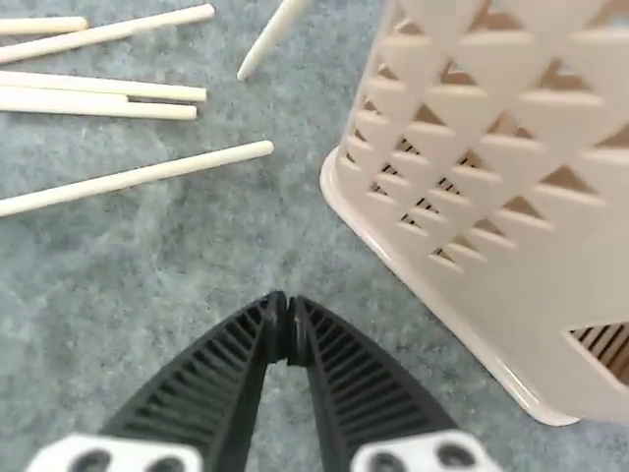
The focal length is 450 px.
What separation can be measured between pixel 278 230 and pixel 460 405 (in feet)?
0.311

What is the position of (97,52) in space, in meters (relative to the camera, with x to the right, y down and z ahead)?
(-0.091, -0.077, 0.191)

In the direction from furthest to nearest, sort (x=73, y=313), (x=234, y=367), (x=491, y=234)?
(x=73, y=313), (x=491, y=234), (x=234, y=367)

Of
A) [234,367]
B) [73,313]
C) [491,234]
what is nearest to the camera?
[234,367]

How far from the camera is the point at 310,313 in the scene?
0.122 m

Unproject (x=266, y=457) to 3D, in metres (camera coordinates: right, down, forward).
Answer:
(-0.015, 0.077, 0.153)

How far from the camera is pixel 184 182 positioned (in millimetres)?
179

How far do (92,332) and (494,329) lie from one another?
14.2 cm

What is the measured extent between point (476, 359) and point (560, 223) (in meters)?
0.083

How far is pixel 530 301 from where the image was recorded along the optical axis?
0.133 metres

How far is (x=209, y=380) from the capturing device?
95 mm

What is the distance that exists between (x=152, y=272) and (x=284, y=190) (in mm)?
60

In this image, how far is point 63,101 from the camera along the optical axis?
18.0 cm

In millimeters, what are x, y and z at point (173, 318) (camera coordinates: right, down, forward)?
(-50, 31, 163)

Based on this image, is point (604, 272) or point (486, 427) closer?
point (604, 272)

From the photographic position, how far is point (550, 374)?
15.0 cm

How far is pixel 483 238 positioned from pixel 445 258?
0.079 ft

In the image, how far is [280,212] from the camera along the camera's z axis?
18.0cm

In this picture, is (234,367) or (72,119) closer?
(234,367)

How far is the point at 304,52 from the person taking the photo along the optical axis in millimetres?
205

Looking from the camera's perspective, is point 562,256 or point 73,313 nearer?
point 562,256

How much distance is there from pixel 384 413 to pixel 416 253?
3.42 inches

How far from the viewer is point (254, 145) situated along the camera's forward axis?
186 mm
